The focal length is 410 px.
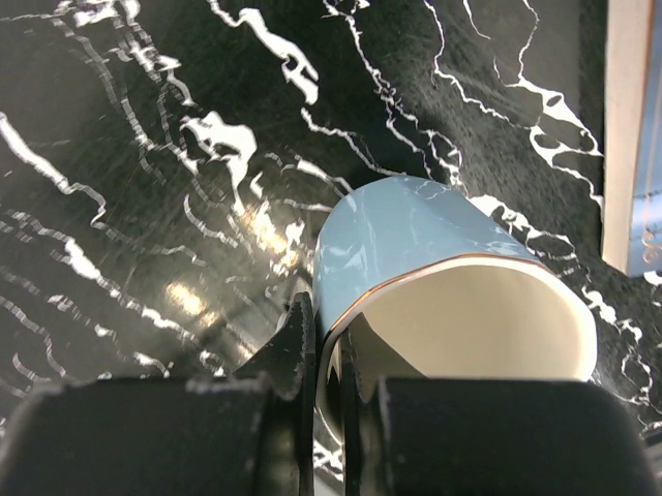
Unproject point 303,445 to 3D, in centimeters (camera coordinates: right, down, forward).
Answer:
(-0.6, 3.9, 8.2)

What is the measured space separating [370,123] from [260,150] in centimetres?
6.0

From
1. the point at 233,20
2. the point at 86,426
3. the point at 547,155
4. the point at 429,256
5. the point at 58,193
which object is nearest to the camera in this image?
the point at 86,426

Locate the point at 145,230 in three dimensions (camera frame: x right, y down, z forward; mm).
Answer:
(-112, -13, 239)

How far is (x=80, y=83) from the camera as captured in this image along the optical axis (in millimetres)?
204

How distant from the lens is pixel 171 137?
0.214m

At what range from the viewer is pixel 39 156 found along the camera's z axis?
0.221 metres

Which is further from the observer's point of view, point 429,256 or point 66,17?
point 66,17

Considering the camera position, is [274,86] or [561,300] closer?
[561,300]

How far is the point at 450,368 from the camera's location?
0.157 m

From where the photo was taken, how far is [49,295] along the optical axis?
0.859 feet

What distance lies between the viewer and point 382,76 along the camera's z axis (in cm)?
19.7

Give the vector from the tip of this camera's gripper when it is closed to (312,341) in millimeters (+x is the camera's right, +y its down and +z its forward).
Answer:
(-4, 4, -45)

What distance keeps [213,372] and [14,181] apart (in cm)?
16.8

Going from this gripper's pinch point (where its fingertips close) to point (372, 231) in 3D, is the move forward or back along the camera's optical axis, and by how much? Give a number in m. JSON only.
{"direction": "back", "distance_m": 0.022}

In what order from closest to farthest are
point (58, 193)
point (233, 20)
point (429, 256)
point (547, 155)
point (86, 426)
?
1. point (86, 426)
2. point (429, 256)
3. point (233, 20)
4. point (547, 155)
5. point (58, 193)

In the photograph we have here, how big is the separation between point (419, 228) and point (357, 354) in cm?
4.5

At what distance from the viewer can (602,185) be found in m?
0.215

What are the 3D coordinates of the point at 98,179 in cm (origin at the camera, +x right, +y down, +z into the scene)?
(-13.3, -4.1, 22.6)

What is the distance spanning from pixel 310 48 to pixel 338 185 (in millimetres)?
69

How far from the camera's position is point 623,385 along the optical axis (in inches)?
10.77

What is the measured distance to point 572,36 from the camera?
18.5cm

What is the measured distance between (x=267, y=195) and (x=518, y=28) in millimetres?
148

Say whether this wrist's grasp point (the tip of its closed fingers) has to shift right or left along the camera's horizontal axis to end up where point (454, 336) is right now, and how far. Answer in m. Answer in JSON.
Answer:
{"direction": "right", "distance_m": 0.050}

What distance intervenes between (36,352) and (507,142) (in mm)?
336

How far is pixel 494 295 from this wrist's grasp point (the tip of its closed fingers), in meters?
0.063

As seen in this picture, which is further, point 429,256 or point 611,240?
point 611,240
